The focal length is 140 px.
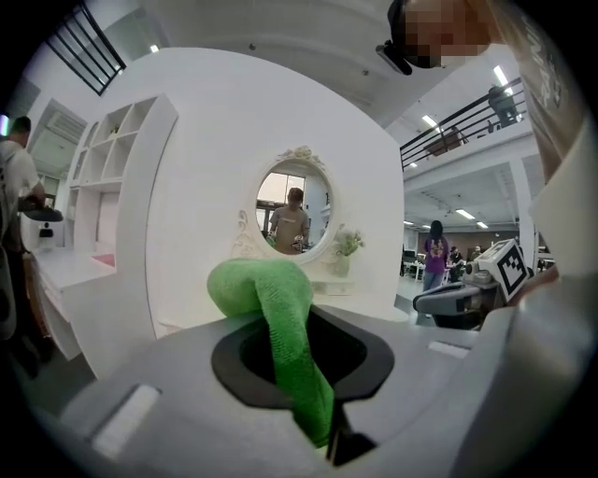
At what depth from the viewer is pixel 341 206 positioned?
89.8 cm

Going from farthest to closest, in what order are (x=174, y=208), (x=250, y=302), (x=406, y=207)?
(x=406, y=207), (x=174, y=208), (x=250, y=302)

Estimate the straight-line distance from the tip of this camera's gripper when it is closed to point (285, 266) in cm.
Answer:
3.7

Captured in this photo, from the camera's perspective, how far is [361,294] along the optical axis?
824 mm

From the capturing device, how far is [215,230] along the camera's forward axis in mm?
752

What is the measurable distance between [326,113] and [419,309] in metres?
1.324

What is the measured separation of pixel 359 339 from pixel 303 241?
82.3 centimetres

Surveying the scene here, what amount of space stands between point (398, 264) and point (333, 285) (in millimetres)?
742

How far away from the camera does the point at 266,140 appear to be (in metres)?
0.802

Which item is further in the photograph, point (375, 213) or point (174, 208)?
point (375, 213)

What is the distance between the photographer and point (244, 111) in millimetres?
777

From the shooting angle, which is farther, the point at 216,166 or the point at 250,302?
the point at 216,166

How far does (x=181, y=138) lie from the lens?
71.2cm

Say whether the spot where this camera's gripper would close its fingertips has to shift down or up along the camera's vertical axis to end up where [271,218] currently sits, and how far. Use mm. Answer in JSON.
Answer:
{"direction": "up", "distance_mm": 158}

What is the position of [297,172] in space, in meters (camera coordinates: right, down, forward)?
(-0.008, -0.419, 0.875)

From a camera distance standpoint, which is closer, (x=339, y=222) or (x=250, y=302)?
(x=250, y=302)

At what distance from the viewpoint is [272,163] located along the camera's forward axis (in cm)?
79.9

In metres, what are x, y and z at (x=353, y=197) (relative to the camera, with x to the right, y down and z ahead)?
(0.381, -0.270, 0.926)

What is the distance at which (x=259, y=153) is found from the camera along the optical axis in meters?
0.793

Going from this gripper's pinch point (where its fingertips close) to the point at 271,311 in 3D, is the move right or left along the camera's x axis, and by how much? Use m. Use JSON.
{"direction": "left", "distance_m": 0.024}

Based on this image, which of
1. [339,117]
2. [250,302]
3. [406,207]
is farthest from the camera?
[406,207]

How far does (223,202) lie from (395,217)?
1290 millimetres

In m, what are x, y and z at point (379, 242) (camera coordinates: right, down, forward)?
(0.614, 0.047, 0.983)

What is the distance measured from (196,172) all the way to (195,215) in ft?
0.926

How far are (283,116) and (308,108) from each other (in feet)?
0.759

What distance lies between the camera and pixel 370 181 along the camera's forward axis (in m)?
0.974

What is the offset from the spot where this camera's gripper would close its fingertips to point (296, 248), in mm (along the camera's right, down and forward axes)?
(-21, 25, 751)
